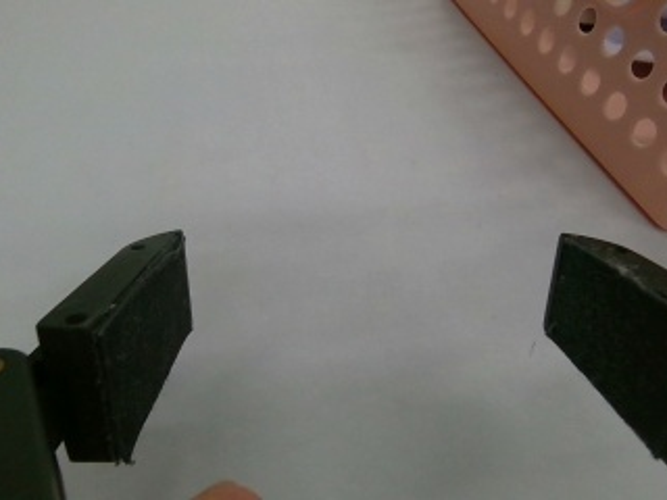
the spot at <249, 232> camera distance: 0.156 metres
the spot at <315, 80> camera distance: 0.212 metres
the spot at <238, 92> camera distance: 0.203 metres
